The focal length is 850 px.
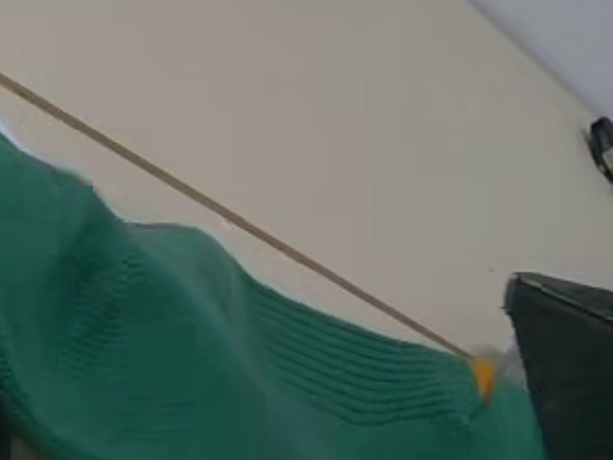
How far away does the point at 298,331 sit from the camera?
0.206 m

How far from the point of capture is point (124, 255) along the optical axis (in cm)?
12.1

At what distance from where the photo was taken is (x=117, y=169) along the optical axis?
8.69 inches

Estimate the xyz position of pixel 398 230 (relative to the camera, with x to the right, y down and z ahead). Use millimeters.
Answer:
(34, 0, 328)

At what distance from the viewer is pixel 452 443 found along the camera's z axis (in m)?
0.211

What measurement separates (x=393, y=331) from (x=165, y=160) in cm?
9.3

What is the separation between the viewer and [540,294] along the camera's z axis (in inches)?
3.96

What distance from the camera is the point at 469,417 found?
22.1cm

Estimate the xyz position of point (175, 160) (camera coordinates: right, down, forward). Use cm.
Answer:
(-3.8, -2.0, 24.4)

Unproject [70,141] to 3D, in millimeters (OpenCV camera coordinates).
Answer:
(-60, -23, 213)

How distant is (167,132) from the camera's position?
25.1 centimetres

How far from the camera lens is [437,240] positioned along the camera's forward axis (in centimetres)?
34.8

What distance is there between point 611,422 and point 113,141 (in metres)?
0.170

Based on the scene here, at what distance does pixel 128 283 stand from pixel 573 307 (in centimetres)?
5.7

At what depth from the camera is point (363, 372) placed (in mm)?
208
